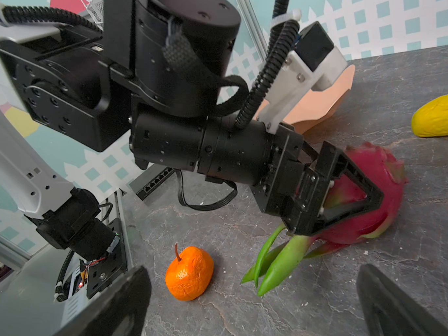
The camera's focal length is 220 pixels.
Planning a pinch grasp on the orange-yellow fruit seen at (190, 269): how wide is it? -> 5.4 cm
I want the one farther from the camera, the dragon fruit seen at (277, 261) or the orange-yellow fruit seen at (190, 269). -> The orange-yellow fruit
